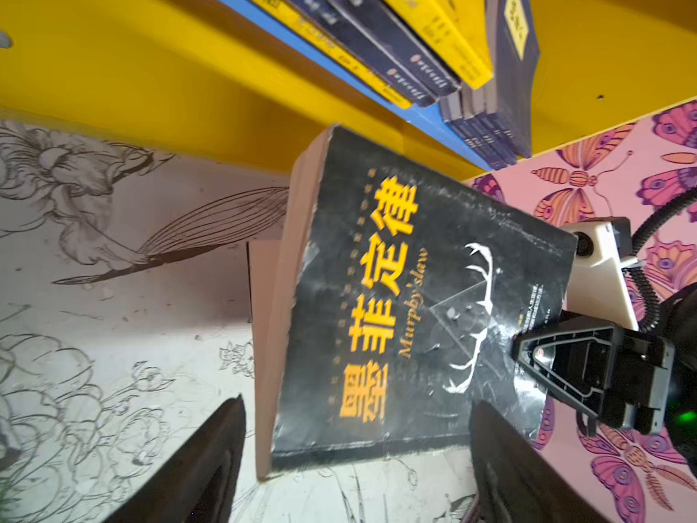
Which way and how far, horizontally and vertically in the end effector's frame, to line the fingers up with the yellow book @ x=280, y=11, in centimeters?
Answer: left: 2.9, then up: 11.0
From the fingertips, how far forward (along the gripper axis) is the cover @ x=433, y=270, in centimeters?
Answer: 8.4
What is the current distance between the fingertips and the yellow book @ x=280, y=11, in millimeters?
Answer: 145
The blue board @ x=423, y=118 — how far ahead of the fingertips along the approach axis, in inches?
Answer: 8.0
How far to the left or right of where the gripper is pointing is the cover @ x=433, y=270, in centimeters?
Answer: right: 4.4
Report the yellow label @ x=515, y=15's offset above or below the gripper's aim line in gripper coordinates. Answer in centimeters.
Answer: up: 13.9
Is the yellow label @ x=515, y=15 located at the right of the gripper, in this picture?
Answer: Yes.
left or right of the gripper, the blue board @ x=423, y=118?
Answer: right
